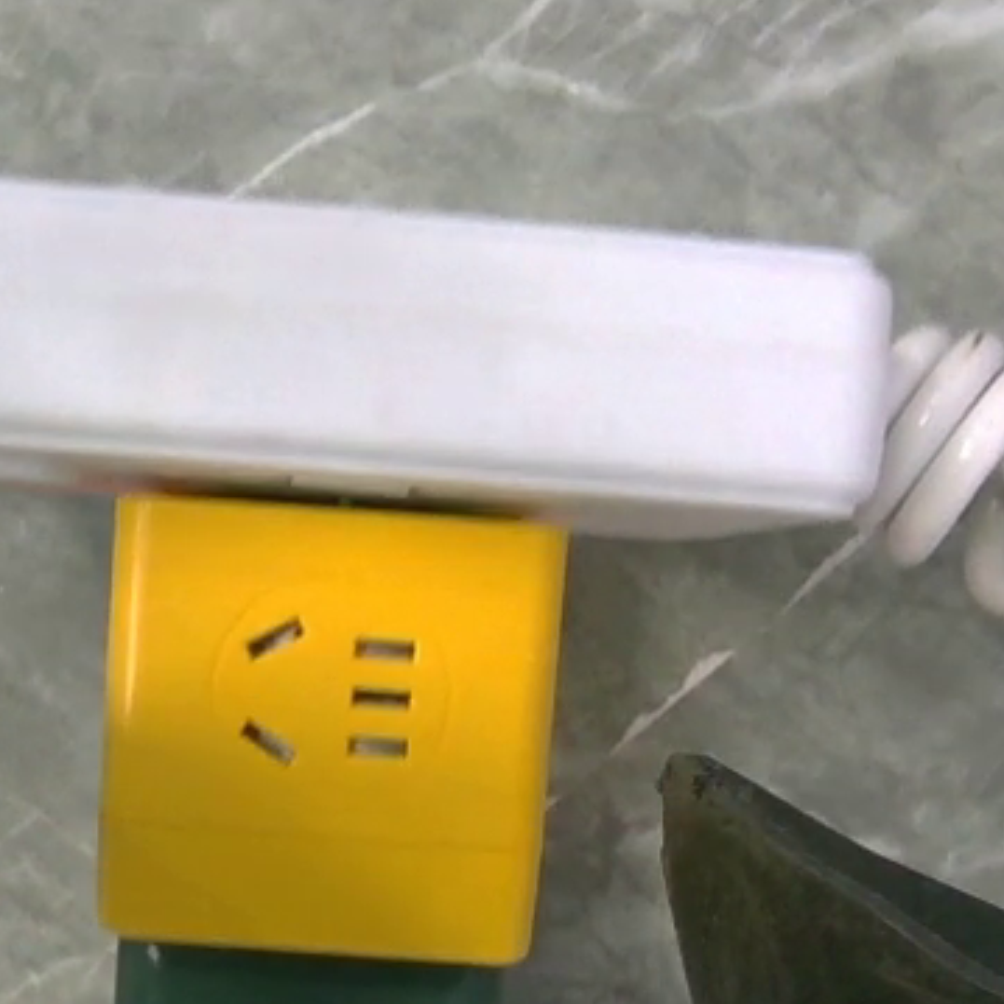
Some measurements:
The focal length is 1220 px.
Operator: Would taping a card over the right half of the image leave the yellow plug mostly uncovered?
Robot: Yes
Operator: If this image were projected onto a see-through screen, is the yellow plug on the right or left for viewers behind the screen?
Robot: Right
